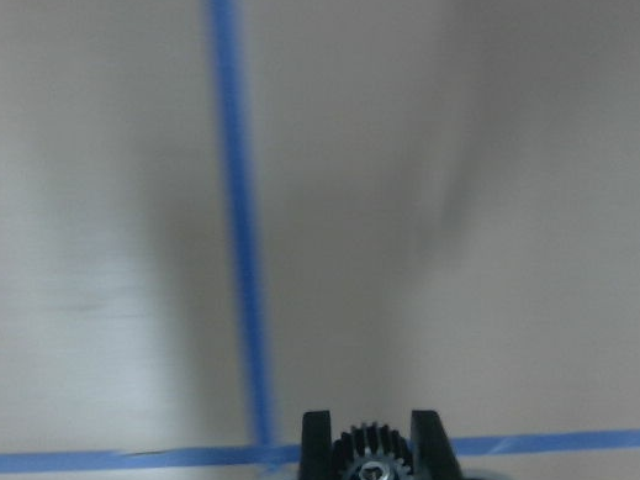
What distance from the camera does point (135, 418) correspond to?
0.801 ft

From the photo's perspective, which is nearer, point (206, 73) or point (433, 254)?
point (206, 73)

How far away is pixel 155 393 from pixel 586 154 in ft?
0.647

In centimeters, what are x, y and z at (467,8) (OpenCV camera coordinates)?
(5.2, -8.1, 19.9)

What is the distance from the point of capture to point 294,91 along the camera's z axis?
0.675 ft

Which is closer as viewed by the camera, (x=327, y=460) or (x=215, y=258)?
(x=327, y=460)

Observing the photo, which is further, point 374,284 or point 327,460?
point 374,284

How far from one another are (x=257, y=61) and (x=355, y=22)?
0.121 feet

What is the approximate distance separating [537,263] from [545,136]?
5.1 cm

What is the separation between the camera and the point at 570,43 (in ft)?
0.669

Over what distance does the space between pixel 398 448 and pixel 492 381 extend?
109 millimetres

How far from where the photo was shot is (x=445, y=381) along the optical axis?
24.4 centimetres

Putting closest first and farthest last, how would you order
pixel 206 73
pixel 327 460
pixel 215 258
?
pixel 327 460 → pixel 206 73 → pixel 215 258

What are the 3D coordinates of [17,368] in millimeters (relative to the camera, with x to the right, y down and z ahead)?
(-124, 53, 235)

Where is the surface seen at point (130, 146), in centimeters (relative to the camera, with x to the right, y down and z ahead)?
(-6.9, -3.4, 21.0)

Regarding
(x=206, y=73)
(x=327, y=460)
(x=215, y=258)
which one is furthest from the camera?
(x=215, y=258)

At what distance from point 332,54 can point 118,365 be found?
0.492ft

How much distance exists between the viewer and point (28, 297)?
226mm

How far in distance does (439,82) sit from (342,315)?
0.098 meters

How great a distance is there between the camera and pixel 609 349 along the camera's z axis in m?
0.242

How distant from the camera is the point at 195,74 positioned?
203 millimetres

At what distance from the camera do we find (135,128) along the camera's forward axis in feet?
0.682

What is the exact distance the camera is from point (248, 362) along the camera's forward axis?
0.780 feet
